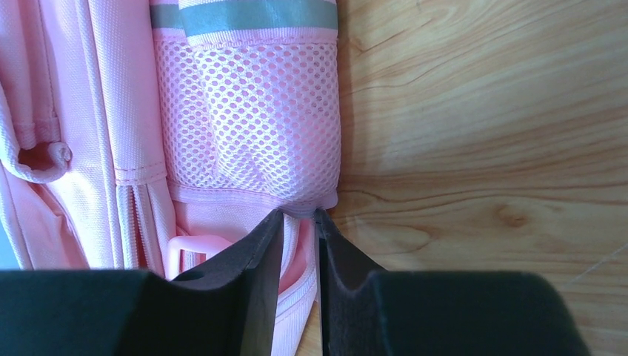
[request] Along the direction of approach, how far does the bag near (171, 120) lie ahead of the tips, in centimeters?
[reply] 3.6 centimeters
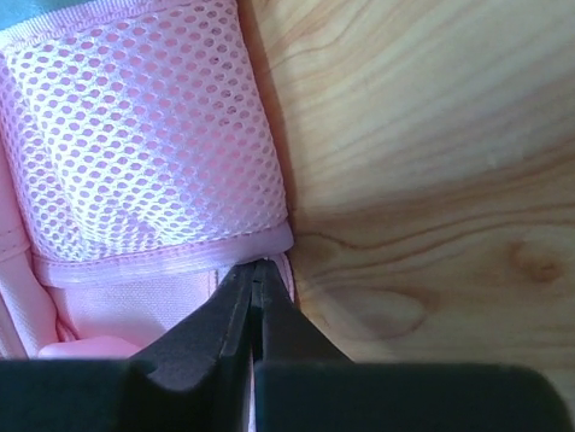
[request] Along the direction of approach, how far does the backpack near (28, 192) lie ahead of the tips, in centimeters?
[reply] 1.7 centimeters
